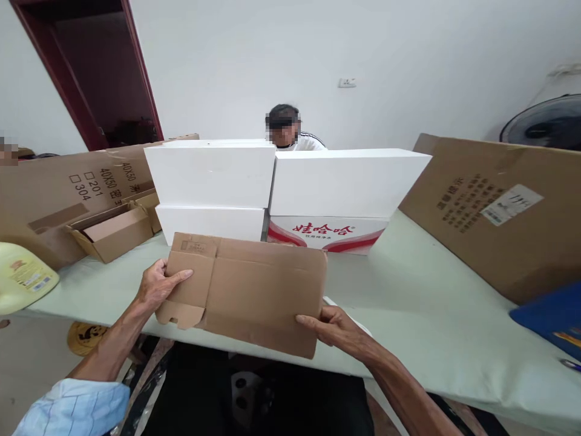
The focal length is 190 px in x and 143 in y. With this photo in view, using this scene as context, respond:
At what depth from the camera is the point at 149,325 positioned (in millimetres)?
350

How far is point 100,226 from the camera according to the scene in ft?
1.455

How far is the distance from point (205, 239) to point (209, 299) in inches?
6.24

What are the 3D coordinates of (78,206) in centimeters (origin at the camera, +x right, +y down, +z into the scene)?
(-68.0, -5.3, 44.5)

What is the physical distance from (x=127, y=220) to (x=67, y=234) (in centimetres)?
19.2

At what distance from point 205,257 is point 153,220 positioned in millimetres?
451

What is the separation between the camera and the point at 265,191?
555 mm

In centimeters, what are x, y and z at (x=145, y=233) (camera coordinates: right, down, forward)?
(-55.5, 8.0, 61.1)

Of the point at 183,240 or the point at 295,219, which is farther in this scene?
the point at 295,219

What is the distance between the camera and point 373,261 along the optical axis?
74.2 cm

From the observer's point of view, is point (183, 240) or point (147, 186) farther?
point (147, 186)

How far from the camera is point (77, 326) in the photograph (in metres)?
0.483

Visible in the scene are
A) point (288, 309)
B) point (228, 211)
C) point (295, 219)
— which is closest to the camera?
point (288, 309)

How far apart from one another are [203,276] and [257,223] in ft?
1.002

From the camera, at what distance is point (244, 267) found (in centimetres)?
36.6

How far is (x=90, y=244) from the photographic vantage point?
411 mm

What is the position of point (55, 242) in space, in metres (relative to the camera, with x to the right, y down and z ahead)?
(-0.695, 0.100, 0.384)

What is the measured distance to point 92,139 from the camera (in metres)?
1.427

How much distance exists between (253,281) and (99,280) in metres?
0.531

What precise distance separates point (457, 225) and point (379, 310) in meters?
0.499

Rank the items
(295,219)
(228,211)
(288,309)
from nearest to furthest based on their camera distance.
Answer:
1. (288,309)
2. (228,211)
3. (295,219)

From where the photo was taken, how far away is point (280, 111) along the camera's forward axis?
3.554ft

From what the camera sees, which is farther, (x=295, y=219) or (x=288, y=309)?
(x=295, y=219)
